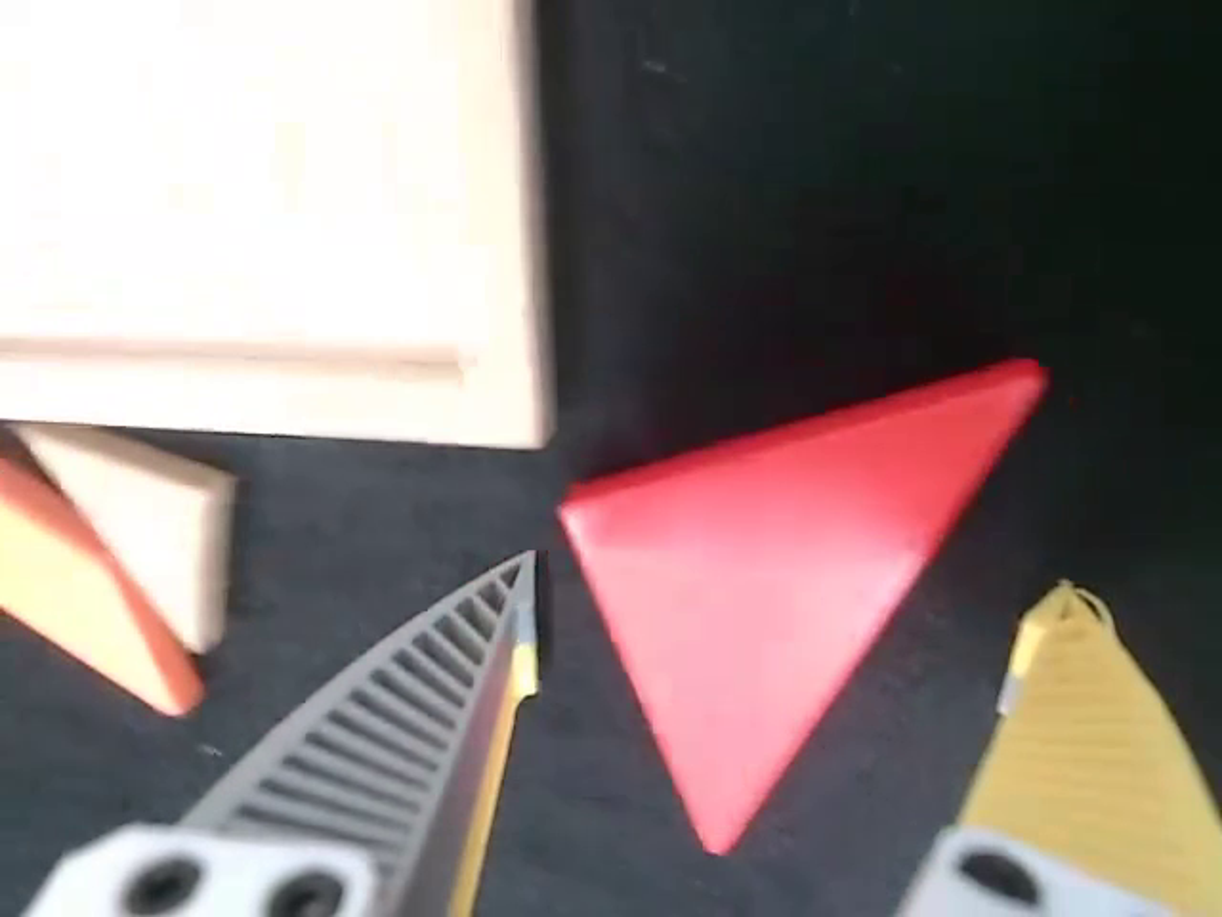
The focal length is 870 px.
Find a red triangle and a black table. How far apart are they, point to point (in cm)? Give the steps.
Red triangle: at (802, 505), depth ≈ 12.5 cm
Black table: at (860, 191), depth ≈ 11.2 cm
Gap across the image ≈ 4.1 cm
Depth gap = 12.5 − 11.2 = 1.3 cm
Distance = √(gap across the image² + depth gap²) = √(4.1² + 1.3²) = 4.3 cm
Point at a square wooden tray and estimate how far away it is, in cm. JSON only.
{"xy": [501, 287], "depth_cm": 12.1}
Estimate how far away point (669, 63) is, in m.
0.112
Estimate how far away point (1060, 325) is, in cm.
11.3
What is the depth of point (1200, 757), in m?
0.131
